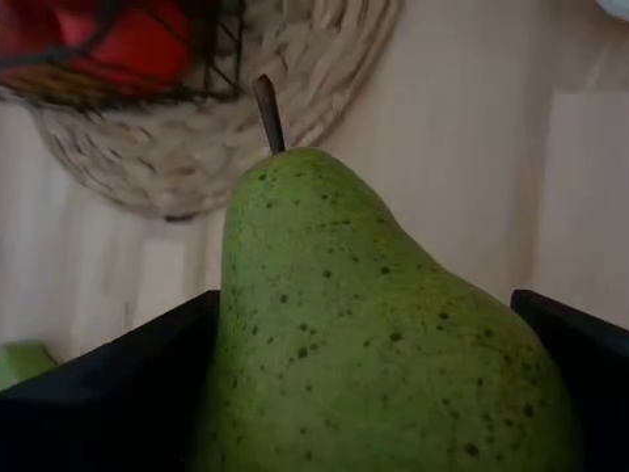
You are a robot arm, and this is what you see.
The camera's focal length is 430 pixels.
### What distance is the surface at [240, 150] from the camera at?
28.4 cm

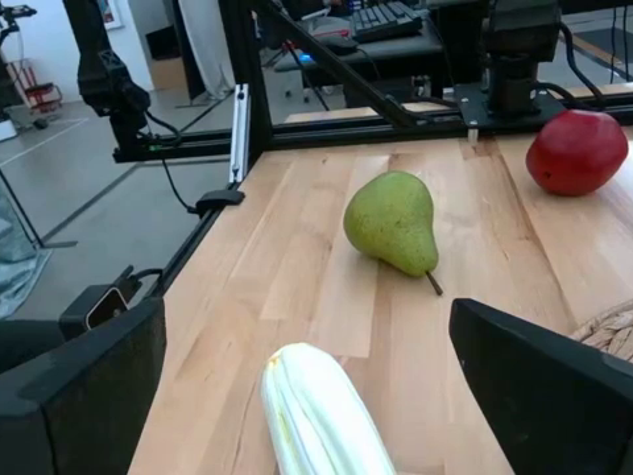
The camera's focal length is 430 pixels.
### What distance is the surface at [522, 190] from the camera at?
47.4 cm

